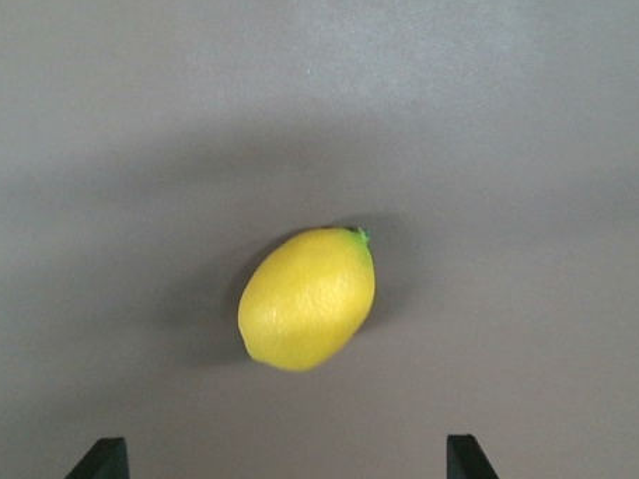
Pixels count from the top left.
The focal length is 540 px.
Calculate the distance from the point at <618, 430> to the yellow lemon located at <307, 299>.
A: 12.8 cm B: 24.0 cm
B: 24.0 cm
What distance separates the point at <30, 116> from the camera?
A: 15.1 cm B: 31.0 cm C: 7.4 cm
B: 31.0 cm
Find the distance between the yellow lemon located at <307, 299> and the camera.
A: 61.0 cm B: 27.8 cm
B: 27.8 cm
